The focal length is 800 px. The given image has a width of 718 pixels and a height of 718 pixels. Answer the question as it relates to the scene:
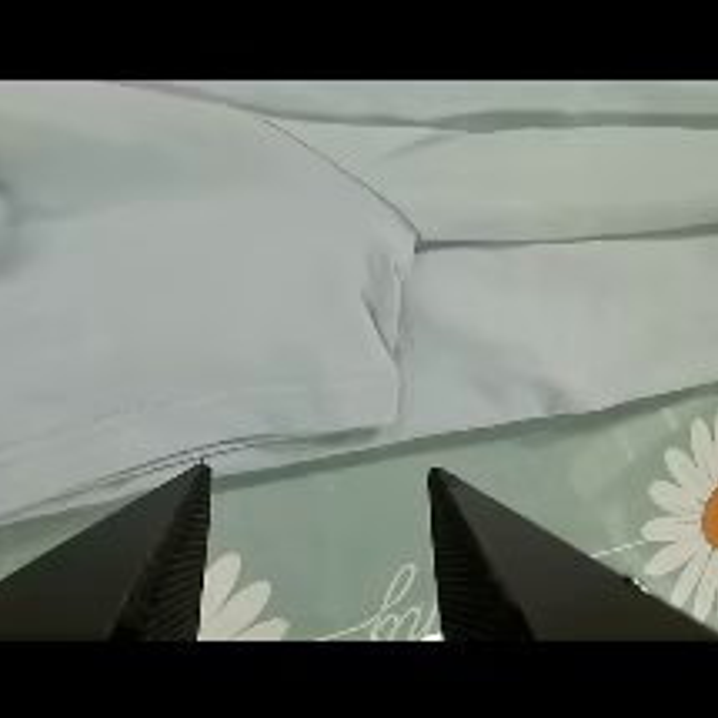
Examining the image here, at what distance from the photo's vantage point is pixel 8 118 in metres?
0.276

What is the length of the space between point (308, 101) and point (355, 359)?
0.106 meters

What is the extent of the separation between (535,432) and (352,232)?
13.2 cm

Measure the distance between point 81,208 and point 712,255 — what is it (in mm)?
307

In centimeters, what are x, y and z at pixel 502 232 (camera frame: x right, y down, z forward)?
(6.4, -5.7, 36.2)

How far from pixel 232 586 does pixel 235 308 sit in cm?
11.3

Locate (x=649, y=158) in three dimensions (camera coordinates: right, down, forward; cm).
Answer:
(13.9, -9.6, 39.1)

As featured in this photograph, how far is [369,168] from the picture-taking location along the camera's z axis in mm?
332

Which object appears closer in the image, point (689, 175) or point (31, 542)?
point (31, 542)

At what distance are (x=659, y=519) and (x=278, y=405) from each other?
0.717ft

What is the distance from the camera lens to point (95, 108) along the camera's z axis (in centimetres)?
28.7

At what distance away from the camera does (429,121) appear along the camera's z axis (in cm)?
34.1

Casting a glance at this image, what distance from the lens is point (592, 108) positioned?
37.4 cm

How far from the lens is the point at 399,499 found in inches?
13.93

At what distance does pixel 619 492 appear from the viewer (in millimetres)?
405

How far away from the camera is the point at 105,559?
82mm

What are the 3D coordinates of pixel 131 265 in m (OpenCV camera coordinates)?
(-0.085, -0.035, 0.298)

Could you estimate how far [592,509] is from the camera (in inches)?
15.72

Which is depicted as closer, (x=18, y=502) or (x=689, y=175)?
(x=18, y=502)

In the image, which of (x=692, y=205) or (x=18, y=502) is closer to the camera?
(x=18, y=502)

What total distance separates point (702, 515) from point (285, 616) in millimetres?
235
